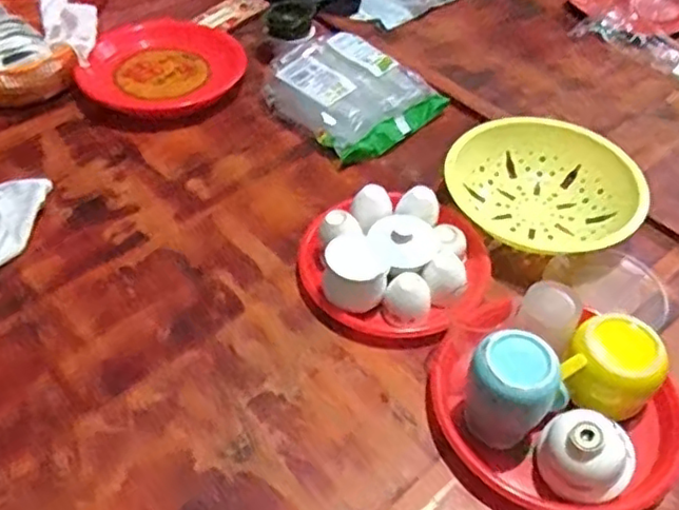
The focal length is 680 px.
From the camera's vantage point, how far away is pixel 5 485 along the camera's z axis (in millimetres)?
665

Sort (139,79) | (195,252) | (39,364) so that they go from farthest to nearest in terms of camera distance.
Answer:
(139,79), (195,252), (39,364)

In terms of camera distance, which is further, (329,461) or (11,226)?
(11,226)

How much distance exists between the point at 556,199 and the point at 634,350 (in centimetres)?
32.6

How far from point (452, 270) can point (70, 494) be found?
0.464 m

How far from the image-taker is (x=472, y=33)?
1.203 meters

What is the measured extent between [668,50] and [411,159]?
1.706 feet

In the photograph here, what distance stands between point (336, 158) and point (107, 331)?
15.64 inches

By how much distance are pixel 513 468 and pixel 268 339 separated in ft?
0.969

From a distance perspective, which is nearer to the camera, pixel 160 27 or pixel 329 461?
pixel 329 461

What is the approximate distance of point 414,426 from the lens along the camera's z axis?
700 mm

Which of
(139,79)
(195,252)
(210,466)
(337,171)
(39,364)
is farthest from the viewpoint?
(139,79)

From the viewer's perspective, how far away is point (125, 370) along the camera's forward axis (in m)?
0.752

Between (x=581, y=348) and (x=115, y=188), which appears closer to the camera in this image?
(x=581, y=348)

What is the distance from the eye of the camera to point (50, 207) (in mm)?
909

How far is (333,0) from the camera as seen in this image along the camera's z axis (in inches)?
51.77

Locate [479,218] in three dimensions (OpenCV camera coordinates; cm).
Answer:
(18.5, -4.8, 90.4)

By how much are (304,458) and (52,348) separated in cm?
31.9

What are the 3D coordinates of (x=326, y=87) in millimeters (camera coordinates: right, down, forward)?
(-19, -244, 997)

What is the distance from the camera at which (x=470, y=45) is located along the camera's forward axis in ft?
3.860

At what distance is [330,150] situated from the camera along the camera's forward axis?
3.251ft

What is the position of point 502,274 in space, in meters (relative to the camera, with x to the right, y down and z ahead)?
(0.209, 0.025, 0.878)

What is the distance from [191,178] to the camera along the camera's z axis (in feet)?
3.184
